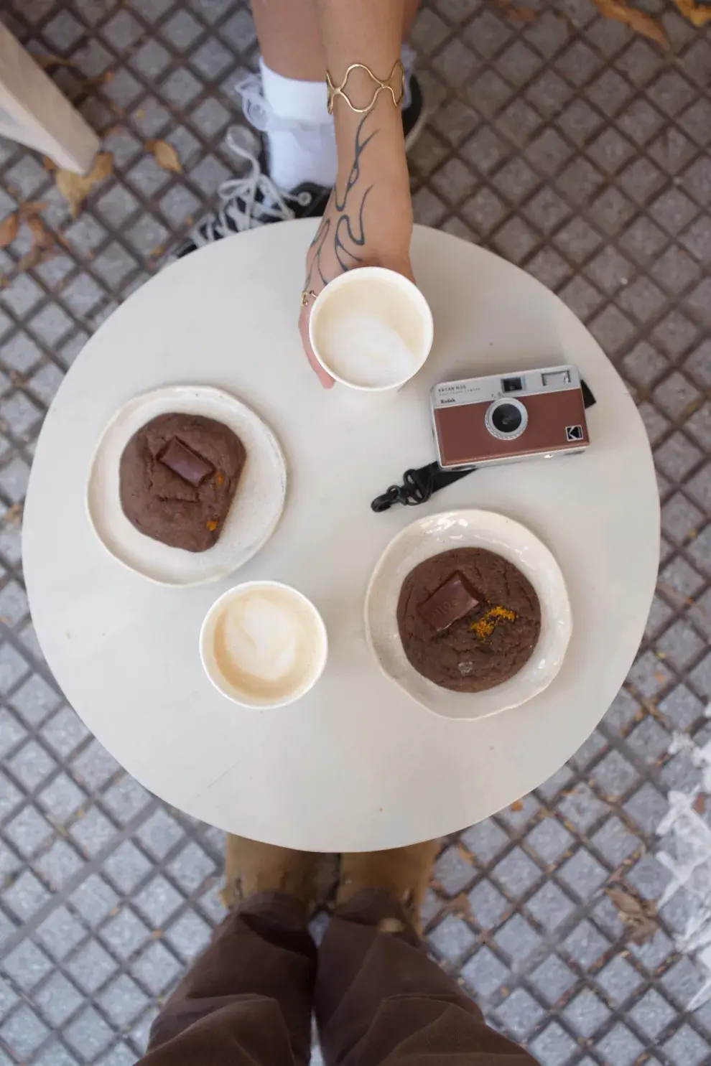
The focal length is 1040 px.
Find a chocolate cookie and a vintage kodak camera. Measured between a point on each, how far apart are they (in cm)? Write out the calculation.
Chocolate cookie: at (180, 479), depth ≈ 74.5 cm
Vintage kodak camera: at (508, 417), depth ≈ 75.0 cm
Offset in the image plane ≈ 24.0 cm
Depth offset = 75.0 − 74.5 = 0.5 cm
Total distance = √(offset in the image plane² + depth offset²) = √(24.0² + 0.5²) = 24.0 cm
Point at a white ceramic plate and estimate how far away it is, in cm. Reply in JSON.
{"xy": [444, 540], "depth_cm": 76.2}
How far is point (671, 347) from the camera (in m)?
1.05
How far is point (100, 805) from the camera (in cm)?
104.0
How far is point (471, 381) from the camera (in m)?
0.75
